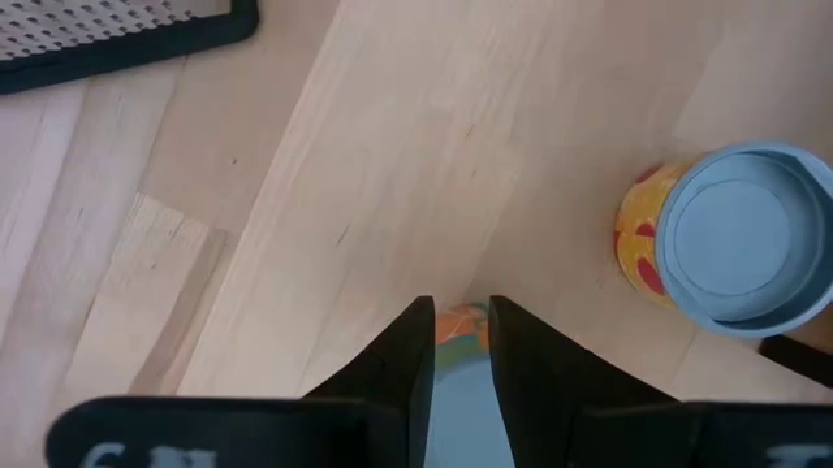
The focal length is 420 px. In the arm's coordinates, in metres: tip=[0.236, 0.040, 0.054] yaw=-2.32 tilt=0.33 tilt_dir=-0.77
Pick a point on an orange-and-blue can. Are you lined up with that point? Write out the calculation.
Orange-and-blue can: at (458, 320)
Going straight down, the gripper lands at: (444, 282)
Offset right in the picture: about 0.004 m
Offset up in the picture: about -0.011 m
Picture right, in the arm's axes = (cos(yaw), sin(yaw)) = (cos(-2.32), sin(-2.32)) = (-0.681, -0.732)
Picture up, in the arm's axes = (-sin(yaw), cos(yaw)) = (0.732, -0.681)
Move = offset right * picture right + offset up * picture up = 0.004 * (-0.681, -0.732) + (-0.011) * (0.732, -0.681) = (-0.011, 0.005) m
Target = tip + move = (0.236, 0.040) + (-0.011, 0.005) = (0.225, 0.045) m
Distance to move = sqrt((-0.011)^2 + 0.005^2) = 0.012 m
Lined up (within 0.02 m)? 0.012 < 0.02, so yes
